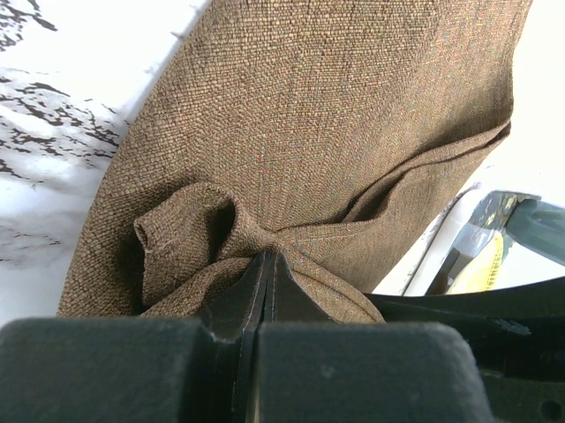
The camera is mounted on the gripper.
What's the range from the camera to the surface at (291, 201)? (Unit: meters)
0.147 m from the camera.
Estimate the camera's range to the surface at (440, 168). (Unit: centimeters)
20.9 cm or so.
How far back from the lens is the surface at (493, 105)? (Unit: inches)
Its depth is about 9.0 in.
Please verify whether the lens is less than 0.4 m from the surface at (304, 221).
Yes
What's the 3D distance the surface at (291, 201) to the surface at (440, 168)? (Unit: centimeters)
The distance is about 11.2 cm.
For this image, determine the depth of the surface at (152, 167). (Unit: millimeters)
Looks like 95 mm.
